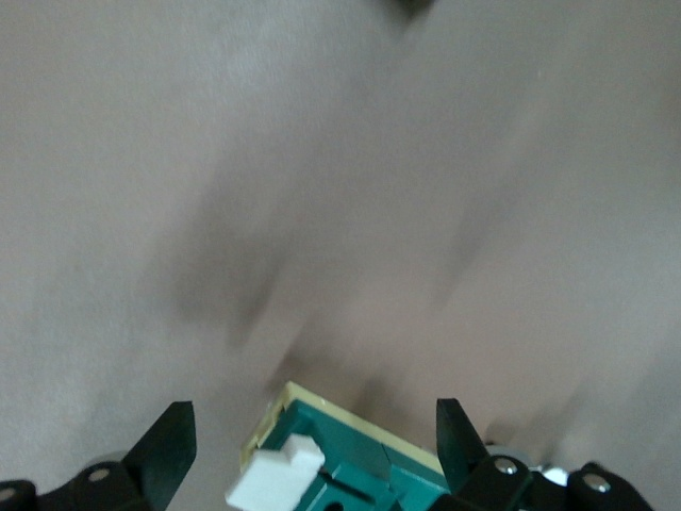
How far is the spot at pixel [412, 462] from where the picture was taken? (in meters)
0.203 m

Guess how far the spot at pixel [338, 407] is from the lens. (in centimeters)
21.0 cm

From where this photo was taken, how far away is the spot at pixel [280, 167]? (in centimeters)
17.9 cm

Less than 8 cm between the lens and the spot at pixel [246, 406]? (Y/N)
N

